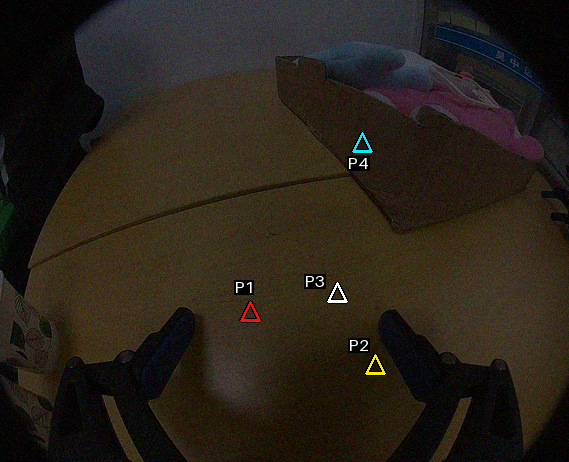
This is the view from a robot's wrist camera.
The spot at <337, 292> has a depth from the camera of 0.131 m.
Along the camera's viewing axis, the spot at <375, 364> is 0.103 m out.
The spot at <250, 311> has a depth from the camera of 0.125 m.
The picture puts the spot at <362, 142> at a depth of 0.164 m.
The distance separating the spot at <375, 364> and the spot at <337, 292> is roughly 0.050 m.
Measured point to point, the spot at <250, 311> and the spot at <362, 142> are 0.157 m apart.
